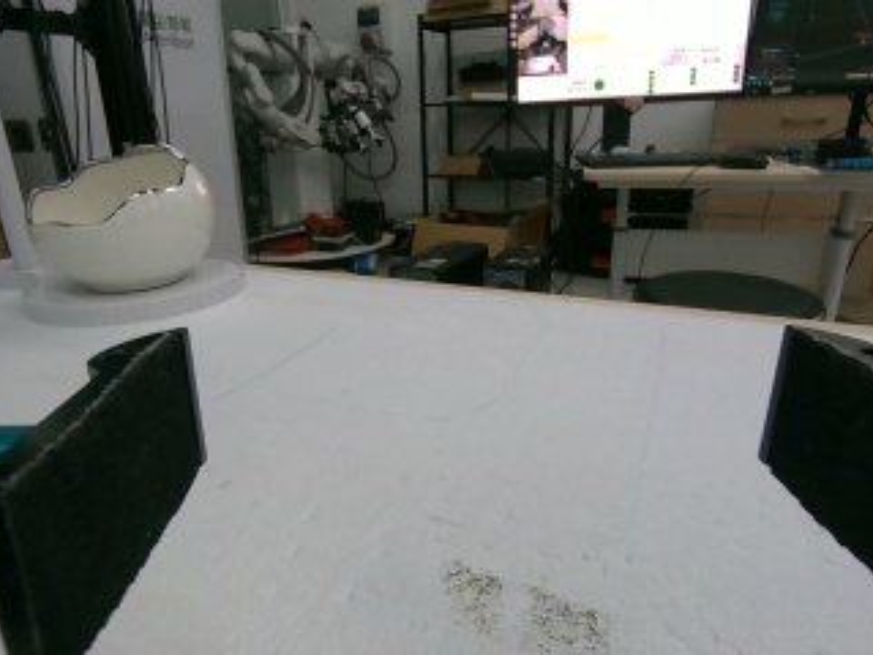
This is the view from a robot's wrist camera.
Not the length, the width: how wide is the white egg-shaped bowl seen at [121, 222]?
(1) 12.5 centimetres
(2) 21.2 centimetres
(1) 12.5 centimetres
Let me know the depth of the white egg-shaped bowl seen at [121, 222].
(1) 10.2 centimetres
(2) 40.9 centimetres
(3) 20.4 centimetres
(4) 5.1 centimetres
(2) 40.9 centimetres
